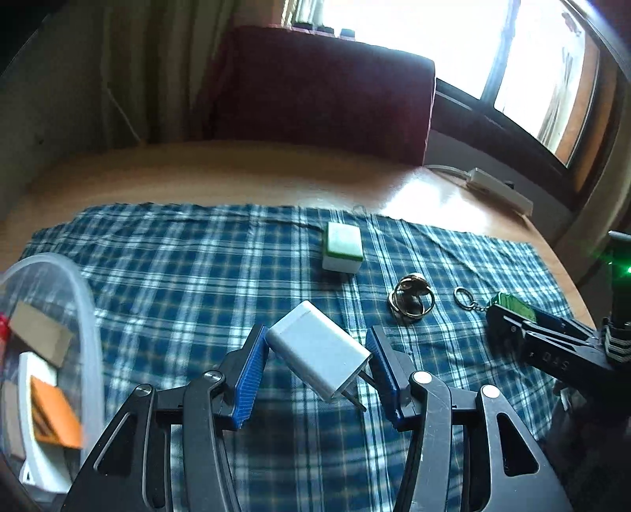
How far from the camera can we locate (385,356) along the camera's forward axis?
0.088m

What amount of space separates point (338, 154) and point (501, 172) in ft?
2.284

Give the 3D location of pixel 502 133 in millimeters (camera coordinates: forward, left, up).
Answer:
(543, -629, 451)

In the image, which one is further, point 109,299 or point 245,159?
point 245,159

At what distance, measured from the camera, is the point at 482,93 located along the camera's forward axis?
529 millimetres

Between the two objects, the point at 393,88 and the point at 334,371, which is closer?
the point at 334,371

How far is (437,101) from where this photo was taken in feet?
1.613

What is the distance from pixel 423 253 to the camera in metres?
0.226

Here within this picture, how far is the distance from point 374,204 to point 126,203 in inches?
11.53

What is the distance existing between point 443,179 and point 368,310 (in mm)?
384

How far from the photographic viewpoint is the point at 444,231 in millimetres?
266

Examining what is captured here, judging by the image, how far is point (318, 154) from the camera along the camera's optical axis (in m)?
0.371

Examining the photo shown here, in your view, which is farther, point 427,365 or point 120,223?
point 120,223

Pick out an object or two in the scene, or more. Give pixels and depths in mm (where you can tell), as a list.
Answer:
- clear tub (88, 315)
- plaid cloth (177, 275): 161 mm

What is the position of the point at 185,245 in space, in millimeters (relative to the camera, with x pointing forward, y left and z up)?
(182, 108, 18)

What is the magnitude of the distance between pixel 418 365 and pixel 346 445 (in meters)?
0.071

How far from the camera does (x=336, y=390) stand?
85 millimetres

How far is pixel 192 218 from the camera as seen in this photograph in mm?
204
